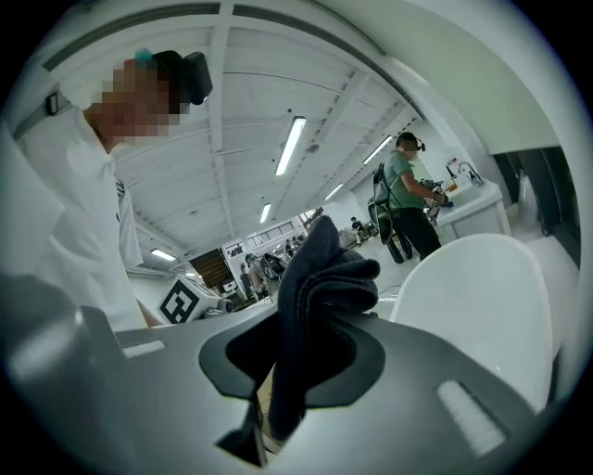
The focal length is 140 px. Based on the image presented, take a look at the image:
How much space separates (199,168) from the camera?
5.938ft

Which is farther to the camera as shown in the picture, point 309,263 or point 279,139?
point 279,139

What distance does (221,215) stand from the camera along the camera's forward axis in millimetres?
3486

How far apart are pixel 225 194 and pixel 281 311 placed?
2.97 meters

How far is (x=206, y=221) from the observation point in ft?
10.73

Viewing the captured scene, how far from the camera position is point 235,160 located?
2.11 meters

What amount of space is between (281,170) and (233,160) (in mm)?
872

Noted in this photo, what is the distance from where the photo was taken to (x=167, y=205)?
201.3cm

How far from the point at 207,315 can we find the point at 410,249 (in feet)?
9.58

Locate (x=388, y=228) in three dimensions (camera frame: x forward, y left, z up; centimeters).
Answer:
(128.7, -94.1, 5.9)

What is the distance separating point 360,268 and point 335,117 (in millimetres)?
2832

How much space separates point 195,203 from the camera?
96.83 inches

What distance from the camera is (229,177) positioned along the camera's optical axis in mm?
2393

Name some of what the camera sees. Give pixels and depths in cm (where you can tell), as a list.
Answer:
- cloth [320,278]: 8.9 cm
- bathtub [473,306]

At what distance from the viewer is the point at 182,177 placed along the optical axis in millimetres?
1745

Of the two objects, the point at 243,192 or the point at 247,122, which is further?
the point at 243,192

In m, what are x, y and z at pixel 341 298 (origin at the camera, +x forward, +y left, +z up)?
(0.090, -0.031, -0.044)

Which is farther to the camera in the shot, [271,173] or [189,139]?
[271,173]
